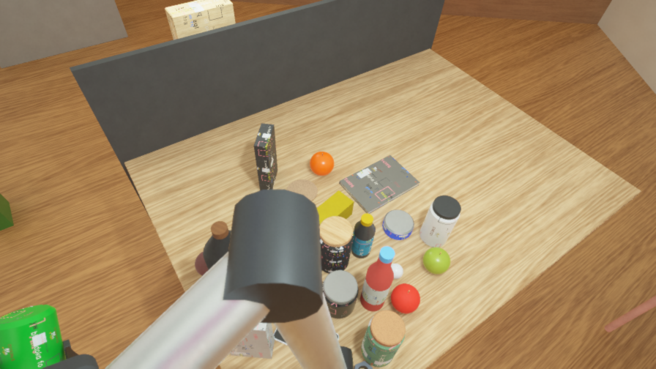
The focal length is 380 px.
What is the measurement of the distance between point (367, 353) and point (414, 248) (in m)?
0.334

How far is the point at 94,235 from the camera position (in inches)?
69.95

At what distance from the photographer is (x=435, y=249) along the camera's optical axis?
3.231ft

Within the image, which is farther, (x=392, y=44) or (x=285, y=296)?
(x=392, y=44)

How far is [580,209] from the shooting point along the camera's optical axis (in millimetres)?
1170

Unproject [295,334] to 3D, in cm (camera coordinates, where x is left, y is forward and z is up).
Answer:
(3.5, 41.1, -16.0)

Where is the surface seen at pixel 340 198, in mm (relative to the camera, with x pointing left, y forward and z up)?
(-36, 1075, -38)

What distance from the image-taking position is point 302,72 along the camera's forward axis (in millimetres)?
1379

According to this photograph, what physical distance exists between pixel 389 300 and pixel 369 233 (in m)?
0.174

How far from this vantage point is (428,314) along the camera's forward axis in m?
0.935

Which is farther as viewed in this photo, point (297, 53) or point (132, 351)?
point (297, 53)

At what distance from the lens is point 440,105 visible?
1465mm

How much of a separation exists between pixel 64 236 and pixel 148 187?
3.108 feet

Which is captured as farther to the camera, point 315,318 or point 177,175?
point 177,175

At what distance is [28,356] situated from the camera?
1.622ft

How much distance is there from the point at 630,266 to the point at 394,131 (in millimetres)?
1394

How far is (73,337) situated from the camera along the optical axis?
1485mm
